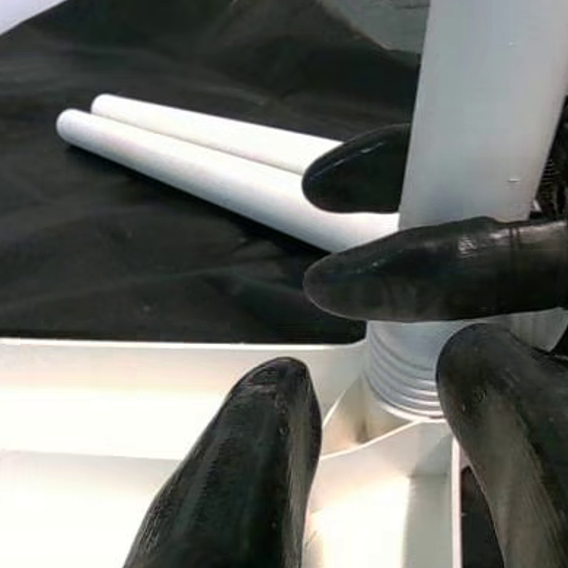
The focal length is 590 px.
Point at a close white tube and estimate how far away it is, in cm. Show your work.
Pixel: (262, 194)
Opposite edges: (215, 202), (233, 156)
Apparent span = sqrt((233 - 215)^2 + (202 - 156)^2) = 49 px
True span: about 2.8 cm
Distance from the camera = focal length * true span / apparent span = 590 * 2.8 / 49 = 33.7 cm
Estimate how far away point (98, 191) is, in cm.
35.0
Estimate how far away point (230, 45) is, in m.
0.463
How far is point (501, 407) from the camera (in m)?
0.078
